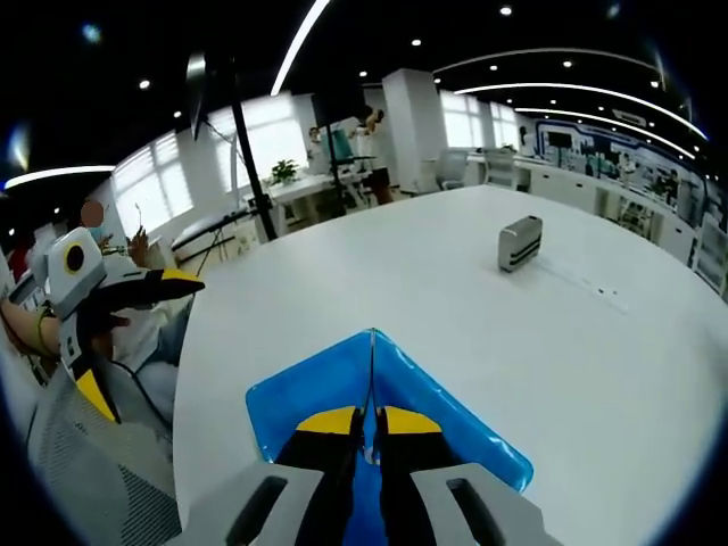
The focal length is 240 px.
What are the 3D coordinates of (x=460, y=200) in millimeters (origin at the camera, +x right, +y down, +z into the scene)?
(311, -300, 718)

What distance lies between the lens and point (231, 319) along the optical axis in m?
0.340

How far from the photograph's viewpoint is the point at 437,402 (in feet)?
0.455

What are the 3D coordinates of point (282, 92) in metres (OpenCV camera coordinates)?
(-1.404, -3.319, 2.819)

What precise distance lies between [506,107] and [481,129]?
1.340 meters

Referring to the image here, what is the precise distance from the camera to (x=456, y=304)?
0.289 meters

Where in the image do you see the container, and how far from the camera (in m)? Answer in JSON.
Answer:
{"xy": [290, 393], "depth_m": 0.175}

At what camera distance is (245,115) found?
2757mm

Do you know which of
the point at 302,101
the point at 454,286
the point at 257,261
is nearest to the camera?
the point at 454,286

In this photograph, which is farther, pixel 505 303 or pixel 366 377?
pixel 505 303

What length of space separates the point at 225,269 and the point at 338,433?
0.589 m

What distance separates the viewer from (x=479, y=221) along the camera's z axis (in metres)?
0.531

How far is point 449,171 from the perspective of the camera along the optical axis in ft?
7.091

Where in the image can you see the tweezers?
[371, 381]

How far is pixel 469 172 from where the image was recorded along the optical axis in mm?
2455

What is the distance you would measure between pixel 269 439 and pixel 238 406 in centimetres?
10.4

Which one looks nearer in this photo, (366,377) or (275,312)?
(366,377)

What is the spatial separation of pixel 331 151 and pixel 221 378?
1690 mm

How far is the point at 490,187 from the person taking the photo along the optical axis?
0.898 meters
